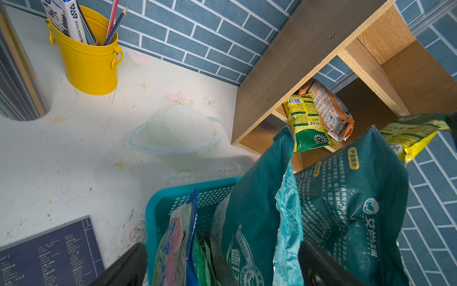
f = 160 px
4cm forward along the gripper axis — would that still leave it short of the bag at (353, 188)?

yes

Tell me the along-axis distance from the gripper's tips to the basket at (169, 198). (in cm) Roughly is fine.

I'd say 14cm.

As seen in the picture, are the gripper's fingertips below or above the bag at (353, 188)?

The gripper's fingertips appear below the bag at (353, 188) in the picture.

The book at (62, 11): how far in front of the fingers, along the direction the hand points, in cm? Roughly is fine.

23cm.

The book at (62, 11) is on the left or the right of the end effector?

My answer: left.

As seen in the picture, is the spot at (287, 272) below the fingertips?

Yes.

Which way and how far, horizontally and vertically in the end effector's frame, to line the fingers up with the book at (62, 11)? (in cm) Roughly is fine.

Shift 23cm left and 15cm up.

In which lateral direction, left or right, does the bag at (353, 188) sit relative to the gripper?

Right, that's it.

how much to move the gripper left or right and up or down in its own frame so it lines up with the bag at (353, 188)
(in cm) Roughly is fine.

It's 15cm right and 3cm down in the gripper's frame.

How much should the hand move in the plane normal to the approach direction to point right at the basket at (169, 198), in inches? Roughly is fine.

Move 4in left and 4in down.

